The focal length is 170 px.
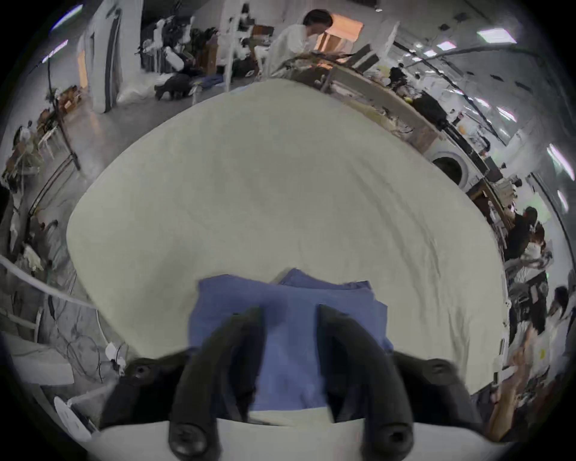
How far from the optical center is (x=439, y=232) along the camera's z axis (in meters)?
0.36

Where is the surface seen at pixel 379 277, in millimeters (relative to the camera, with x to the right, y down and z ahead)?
(149, 76, 251)

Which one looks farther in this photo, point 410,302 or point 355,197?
point 355,197

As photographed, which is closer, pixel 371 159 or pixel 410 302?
pixel 410 302

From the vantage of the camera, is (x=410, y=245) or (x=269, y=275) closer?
(x=269, y=275)

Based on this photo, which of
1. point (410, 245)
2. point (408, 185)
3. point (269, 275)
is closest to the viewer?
point (269, 275)

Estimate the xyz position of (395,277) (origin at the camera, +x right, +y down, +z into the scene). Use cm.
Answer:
(18.8, 8.1, 25.7)

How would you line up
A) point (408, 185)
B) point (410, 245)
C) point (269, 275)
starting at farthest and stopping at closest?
1. point (408, 185)
2. point (410, 245)
3. point (269, 275)

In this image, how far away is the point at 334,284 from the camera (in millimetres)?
229

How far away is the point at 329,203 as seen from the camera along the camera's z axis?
31.0 centimetres

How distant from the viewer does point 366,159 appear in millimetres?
453

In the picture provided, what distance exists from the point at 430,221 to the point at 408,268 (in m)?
0.22

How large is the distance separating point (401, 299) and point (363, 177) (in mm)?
296

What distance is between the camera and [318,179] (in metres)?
0.34

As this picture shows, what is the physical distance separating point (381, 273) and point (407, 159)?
61.9cm

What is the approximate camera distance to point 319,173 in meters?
0.35

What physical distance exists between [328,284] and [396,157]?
0.62 metres

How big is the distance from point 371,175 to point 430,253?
252 millimetres

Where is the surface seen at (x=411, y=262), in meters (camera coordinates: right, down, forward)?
(0.245, 0.062, 0.281)

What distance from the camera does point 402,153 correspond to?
2.013 ft

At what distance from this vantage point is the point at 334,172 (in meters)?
0.37

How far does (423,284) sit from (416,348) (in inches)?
5.05

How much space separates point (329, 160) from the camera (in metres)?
0.40
